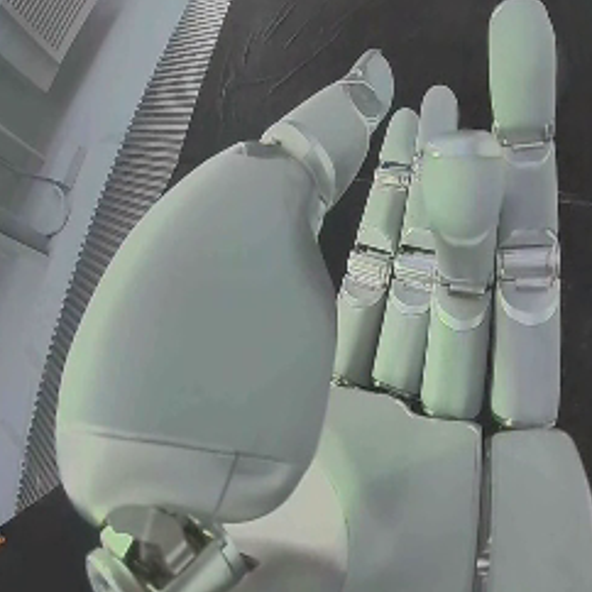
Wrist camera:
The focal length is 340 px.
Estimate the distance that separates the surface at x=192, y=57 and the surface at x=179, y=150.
0.36 m
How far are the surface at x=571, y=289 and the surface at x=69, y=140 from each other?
2.02 m
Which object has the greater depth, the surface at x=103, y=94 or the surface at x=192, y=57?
the surface at x=103, y=94
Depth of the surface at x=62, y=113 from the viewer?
1.42 m
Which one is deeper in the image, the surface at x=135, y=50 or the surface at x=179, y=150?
the surface at x=135, y=50
